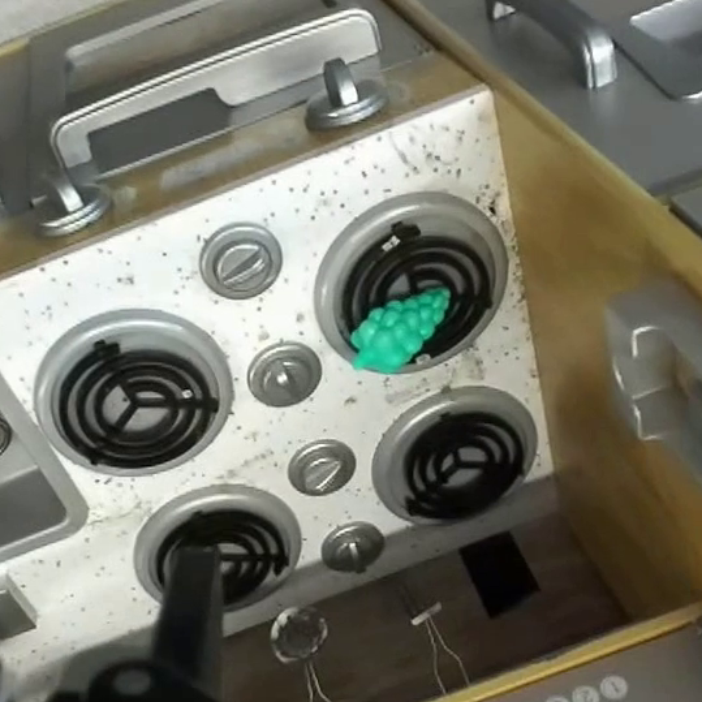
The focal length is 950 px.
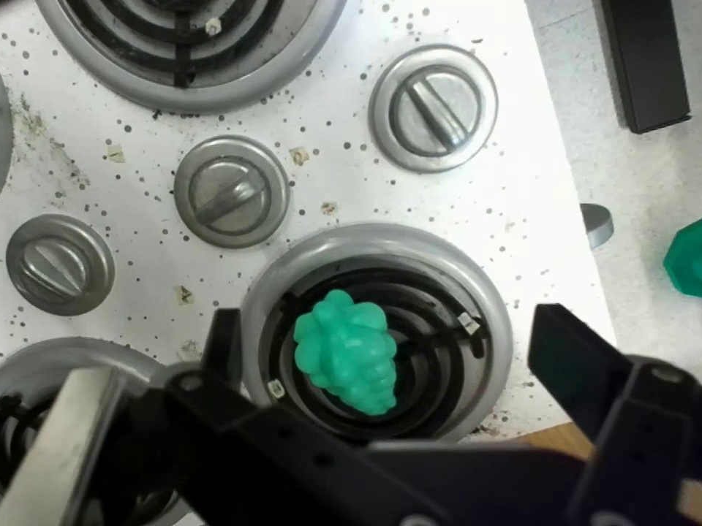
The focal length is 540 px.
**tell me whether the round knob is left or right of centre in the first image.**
Left

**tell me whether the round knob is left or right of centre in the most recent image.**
Left

